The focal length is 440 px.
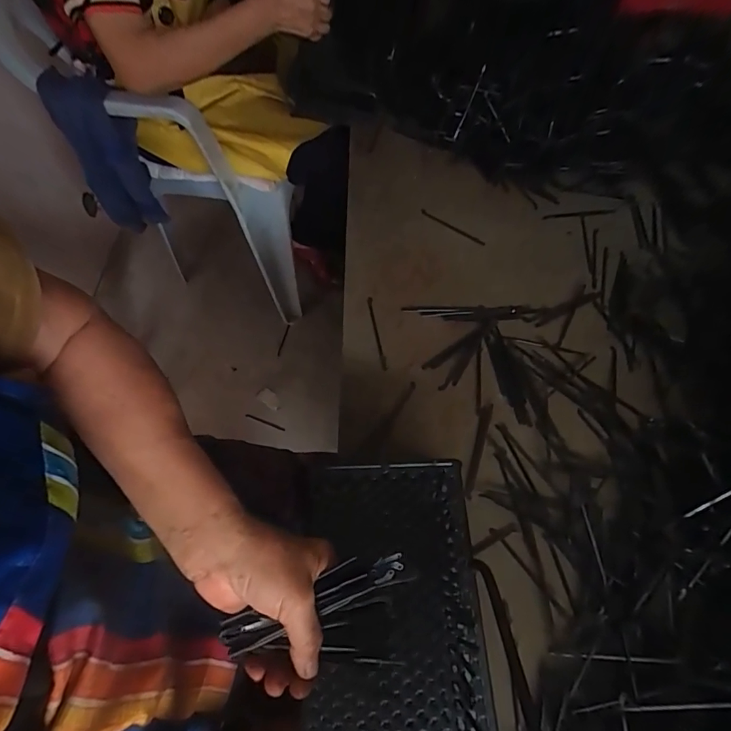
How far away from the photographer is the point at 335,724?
31.8cm

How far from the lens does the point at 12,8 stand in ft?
2.30

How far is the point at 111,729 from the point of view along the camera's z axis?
24.8 centimetres

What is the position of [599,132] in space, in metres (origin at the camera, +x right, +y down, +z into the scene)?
(0.385, -0.384, 0.736)

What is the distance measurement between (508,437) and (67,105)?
0.84 m

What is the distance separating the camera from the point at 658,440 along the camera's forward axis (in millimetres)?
507

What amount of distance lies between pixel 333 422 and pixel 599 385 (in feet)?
1.99

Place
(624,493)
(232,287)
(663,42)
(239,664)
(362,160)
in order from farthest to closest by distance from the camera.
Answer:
(232,287), (663,42), (362,160), (624,493), (239,664)

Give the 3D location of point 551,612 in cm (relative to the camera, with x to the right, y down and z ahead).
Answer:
(18.1, 24.1, 42.8)

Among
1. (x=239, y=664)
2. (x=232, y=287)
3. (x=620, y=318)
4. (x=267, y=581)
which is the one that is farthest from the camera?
(x=232, y=287)

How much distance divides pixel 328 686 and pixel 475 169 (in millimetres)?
732

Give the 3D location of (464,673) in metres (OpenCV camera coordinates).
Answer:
(0.076, 0.235, 0.333)

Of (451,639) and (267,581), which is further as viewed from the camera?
(451,639)

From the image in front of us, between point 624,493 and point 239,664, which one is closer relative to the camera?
point 239,664

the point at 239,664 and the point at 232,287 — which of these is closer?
the point at 239,664

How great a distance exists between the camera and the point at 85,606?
255 mm

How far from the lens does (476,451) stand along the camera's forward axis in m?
0.51

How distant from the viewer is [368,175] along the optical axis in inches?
27.70

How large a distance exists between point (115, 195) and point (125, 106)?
0.19 m

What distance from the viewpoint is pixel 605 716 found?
372mm

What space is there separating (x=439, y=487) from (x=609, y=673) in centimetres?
22.2

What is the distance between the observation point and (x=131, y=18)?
62.2 cm

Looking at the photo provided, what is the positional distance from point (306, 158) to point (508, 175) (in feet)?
1.12
